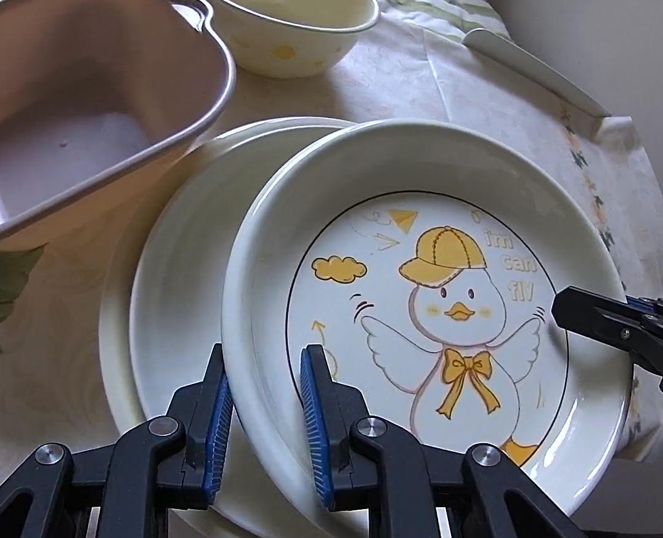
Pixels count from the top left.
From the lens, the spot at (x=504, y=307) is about 16 cm away.
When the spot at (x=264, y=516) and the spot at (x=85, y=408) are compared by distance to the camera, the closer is the spot at (x=264, y=516).
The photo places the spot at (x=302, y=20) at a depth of 23 cm.
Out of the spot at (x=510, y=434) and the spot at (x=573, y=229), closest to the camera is the spot at (x=510, y=434).
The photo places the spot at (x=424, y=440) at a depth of 12 cm.
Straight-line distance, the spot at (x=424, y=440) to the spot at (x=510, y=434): 4 cm.
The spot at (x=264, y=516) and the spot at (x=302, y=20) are 29 cm apart.
